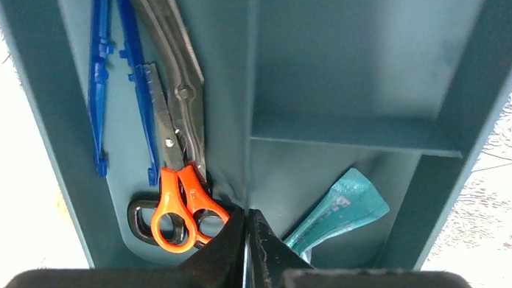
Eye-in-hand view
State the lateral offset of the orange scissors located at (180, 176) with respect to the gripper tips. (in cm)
left: 3.1cm
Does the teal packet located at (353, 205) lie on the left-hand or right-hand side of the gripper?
right
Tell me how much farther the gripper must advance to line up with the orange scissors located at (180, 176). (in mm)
~13mm
